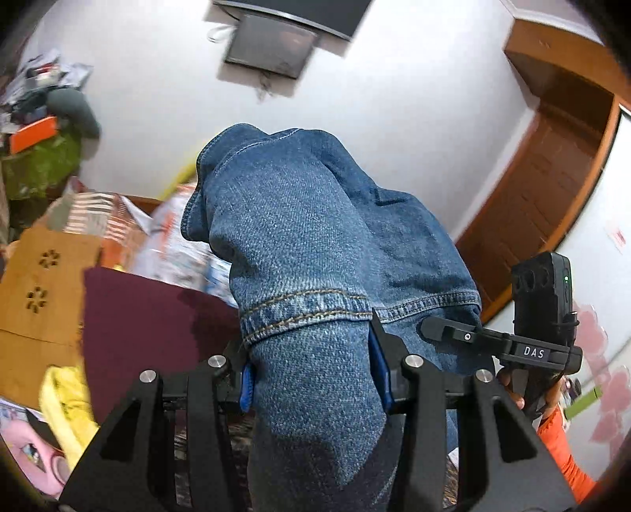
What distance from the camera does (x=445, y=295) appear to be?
0.526ft

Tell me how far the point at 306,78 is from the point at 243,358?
1.293 m

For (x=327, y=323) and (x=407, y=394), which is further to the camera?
(x=327, y=323)

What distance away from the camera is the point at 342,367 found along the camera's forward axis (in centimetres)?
7.4

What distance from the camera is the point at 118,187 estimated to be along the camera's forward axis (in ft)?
3.508

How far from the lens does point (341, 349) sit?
78mm

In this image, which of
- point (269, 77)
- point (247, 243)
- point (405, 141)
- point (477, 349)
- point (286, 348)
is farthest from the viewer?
point (405, 141)

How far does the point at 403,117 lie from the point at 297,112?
2.102 feet

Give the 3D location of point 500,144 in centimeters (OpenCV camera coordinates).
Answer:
(157.0, -94.1, 146.0)

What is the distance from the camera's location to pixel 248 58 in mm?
791

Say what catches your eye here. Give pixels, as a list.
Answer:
- blue jeans (315, 244)
- maroon garment (149, 327)

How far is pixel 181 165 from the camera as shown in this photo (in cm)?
113.6

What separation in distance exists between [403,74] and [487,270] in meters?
1.686

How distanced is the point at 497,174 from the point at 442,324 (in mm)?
2279

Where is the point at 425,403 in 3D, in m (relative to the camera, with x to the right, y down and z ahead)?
(0.030, 0.041, 0.052)

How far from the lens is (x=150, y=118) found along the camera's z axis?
89.1 centimetres

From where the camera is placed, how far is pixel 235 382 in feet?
0.232

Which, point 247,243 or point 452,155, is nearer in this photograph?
point 247,243
